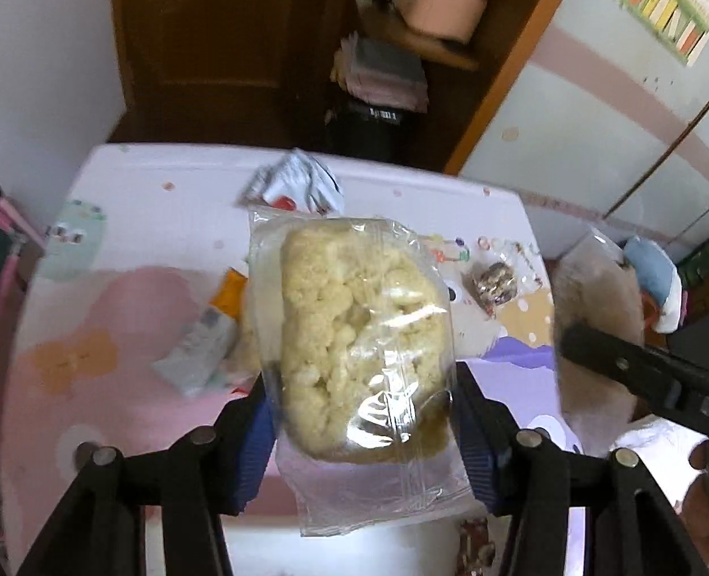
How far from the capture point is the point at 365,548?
24.7 cm

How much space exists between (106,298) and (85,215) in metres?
0.129

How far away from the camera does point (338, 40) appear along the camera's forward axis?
3.550ft

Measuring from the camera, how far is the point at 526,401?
1.150 feet

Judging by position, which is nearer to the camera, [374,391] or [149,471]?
[149,471]

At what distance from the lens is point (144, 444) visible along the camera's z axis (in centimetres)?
24.9

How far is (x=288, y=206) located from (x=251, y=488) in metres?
0.332

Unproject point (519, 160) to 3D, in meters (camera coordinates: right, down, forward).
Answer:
(0.490, -0.378, 0.905)

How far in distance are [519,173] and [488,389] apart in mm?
847

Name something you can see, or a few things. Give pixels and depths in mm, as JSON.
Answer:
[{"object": "table", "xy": [477, 203], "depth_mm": 481}, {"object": "orange-and-grey sachet", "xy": [204, 340], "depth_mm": 290}, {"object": "crumpled white-and-red wrapper", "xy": [301, 181], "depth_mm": 353}, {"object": "small dark wrapped snack", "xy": [475, 550], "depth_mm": 243}]

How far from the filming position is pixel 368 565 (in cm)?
23.9

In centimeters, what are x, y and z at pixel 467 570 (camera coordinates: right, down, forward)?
(10.4, 26.6, 23.6)

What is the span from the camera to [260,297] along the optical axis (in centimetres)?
10.6

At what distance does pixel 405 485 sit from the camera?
99mm

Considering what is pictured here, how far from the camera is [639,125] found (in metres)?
0.719

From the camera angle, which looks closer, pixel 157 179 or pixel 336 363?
pixel 336 363

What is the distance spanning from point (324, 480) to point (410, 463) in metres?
0.027

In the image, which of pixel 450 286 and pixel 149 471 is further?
pixel 450 286
